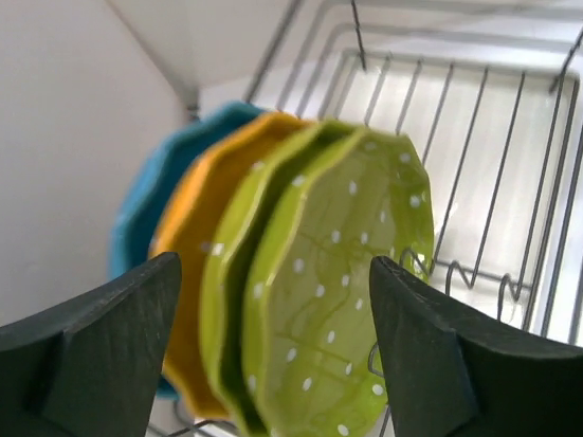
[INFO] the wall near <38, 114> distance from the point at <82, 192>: 2.5 inches
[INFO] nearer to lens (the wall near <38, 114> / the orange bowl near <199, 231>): The orange bowl
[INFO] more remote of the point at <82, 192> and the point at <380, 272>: The point at <82, 192>
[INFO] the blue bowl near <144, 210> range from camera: 8.0 inches
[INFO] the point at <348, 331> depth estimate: 10.2 inches
